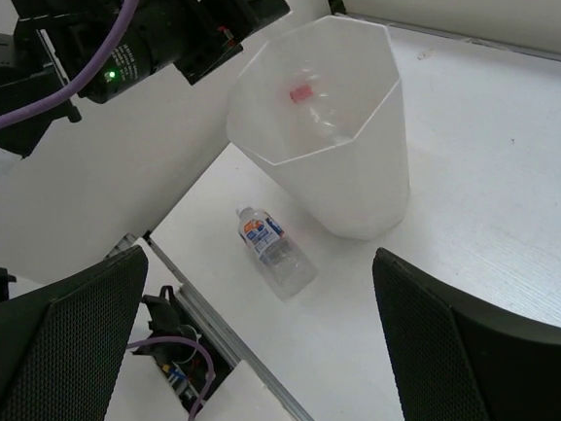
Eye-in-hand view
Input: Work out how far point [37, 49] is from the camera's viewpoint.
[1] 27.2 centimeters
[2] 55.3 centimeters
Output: 1
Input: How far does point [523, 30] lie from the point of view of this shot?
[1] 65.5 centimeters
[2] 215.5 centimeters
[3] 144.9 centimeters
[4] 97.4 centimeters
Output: 1
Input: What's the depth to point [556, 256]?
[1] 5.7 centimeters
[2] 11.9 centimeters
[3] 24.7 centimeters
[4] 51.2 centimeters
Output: 4
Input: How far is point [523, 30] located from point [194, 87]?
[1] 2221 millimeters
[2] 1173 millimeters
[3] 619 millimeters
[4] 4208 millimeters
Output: 3
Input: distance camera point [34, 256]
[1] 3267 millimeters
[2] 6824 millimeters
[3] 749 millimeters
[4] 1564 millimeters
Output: 3
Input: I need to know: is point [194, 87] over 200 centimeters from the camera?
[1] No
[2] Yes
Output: 1
